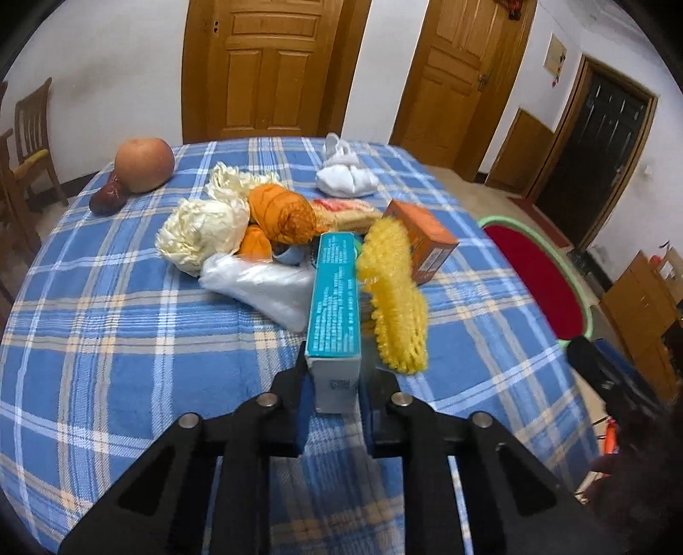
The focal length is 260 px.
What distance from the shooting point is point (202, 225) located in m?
0.141

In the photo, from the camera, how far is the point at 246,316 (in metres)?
0.158

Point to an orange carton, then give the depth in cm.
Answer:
(421, 239), 16.8 cm

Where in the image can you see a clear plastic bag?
(265, 286)

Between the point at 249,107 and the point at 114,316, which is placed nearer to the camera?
the point at 114,316

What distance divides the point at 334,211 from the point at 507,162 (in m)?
2.596

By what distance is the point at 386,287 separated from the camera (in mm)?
127

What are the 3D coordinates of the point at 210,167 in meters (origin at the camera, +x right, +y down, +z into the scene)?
(-0.162, -0.147, 0.282)

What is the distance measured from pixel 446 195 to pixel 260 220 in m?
0.278

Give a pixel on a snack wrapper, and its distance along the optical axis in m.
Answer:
(346, 214), 0.197 m

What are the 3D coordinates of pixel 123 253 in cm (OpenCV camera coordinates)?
(-18.6, -2.5, 17.0)

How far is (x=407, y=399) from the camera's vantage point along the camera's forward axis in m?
0.077

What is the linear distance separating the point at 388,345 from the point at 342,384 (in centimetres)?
5.1

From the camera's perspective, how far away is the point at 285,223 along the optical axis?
0.515 ft

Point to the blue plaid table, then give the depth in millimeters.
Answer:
[128, 308], 141 millimeters

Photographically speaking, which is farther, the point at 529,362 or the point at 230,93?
the point at 230,93

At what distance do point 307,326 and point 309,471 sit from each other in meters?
0.084

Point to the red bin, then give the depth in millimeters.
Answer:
(538,273), 372 millimeters

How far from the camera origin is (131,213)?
20.4cm

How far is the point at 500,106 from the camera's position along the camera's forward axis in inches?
57.46

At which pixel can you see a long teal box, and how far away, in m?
[335,295], 0.110 m

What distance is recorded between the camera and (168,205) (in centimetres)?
22.0

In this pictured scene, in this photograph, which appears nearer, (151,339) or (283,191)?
(151,339)
